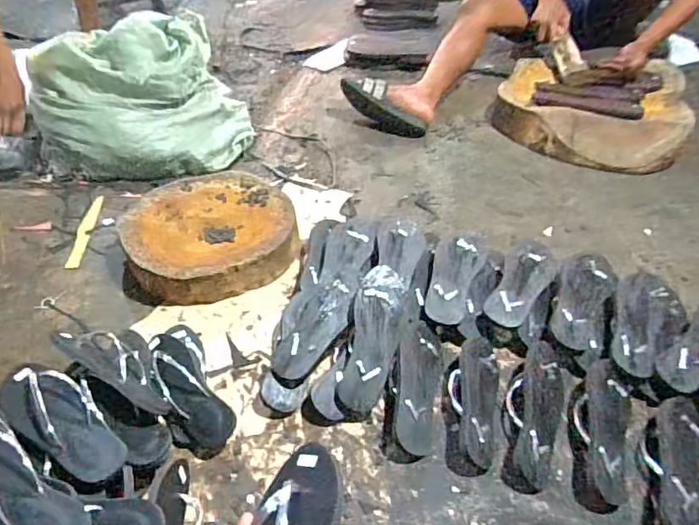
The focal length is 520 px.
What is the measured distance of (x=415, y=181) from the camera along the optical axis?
1.31 metres

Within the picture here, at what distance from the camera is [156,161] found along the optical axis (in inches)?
53.61

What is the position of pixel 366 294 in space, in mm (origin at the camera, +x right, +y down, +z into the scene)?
(25, 57, 879)

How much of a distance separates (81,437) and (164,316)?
1.077ft

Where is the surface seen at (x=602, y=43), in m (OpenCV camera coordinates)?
(0.679, -0.585, 1.530)

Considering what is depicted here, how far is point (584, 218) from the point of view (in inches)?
48.41

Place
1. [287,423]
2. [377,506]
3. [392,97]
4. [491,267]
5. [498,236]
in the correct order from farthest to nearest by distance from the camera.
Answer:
[392,97]
[498,236]
[491,267]
[287,423]
[377,506]

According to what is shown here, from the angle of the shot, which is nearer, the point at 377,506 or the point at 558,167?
the point at 377,506

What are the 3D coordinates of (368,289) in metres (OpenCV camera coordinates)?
(0.030, 0.049, 0.882)

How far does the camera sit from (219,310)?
1.00 meters

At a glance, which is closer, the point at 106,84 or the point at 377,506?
the point at 377,506

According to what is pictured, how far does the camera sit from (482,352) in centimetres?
89.5

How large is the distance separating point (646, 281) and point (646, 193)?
36.9 cm

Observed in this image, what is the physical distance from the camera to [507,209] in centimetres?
122.2

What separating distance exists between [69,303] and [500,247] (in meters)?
0.89

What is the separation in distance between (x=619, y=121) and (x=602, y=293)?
54.8 cm

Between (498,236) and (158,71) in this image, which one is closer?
(498,236)

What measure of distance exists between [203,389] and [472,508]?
1.460 feet

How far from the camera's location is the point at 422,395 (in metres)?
0.84

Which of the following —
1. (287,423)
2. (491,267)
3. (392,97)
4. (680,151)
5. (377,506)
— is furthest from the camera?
(392,97)

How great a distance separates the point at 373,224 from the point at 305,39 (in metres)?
1.14

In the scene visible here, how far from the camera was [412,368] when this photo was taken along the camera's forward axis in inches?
33.24

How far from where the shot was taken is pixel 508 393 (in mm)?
869
